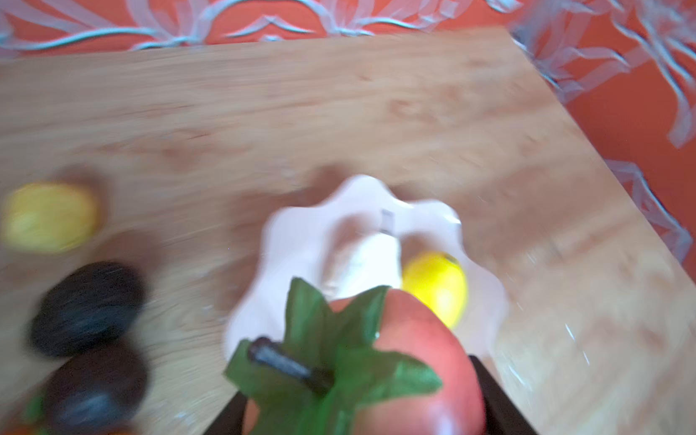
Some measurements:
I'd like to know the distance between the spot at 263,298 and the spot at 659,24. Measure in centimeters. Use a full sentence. Taking depth into account, the spot at 263,298 and the spot at 659,24 are 73.2 centimeters apart.
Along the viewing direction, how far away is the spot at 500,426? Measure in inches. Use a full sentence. In this image, the depth of the spot at 500,426 is roughly 2.4 inches.
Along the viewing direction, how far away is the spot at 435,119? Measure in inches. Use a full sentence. The spot at 435,119 is at a depth of 17.5 inches.
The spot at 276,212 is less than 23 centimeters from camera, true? no
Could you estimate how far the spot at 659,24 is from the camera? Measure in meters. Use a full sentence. In this image, the depth of the spot at 659,24 is roughly 0.431 meters.
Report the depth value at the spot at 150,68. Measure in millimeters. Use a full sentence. The distance from the camera to the spot at 150,68 is 371 millimeters.
